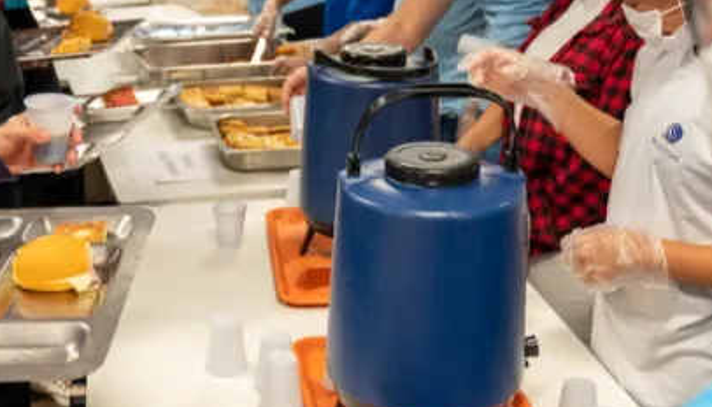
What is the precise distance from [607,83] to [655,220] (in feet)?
1.38

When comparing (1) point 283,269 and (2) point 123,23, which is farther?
(2) point 123,23

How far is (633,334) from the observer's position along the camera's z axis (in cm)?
182

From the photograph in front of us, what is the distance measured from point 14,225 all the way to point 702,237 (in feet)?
3.96

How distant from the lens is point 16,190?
2.61 metres

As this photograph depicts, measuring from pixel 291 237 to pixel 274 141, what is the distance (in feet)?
2.26

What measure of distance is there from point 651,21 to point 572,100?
218 millimetres

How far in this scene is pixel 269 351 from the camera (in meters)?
1.70

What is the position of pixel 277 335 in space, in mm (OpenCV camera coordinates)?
(-127, 213, 1740)

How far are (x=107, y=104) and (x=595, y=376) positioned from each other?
5.32 feet

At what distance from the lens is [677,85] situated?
1.72m

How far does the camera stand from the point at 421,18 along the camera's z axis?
291cm

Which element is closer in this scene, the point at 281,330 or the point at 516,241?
the point at 516,241

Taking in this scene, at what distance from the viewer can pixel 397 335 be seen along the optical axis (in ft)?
4.39

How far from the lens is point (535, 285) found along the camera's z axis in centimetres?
218

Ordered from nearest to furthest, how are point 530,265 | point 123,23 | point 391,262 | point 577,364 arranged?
1. point 391,262
2. point 577,364
3. point 530,265
4. point 123,23

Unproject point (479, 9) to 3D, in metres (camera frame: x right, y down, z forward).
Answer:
(0.35, -0.54, 2.97)

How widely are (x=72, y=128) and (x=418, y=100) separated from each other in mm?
612

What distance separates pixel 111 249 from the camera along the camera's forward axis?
1.88 meters

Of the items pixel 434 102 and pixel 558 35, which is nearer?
pixel 434 102

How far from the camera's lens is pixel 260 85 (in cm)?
340

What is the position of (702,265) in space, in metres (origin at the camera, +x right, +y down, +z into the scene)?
(0.52, 0.09, 1.65)

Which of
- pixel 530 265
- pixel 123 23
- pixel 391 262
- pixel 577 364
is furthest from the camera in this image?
pixel 123 23
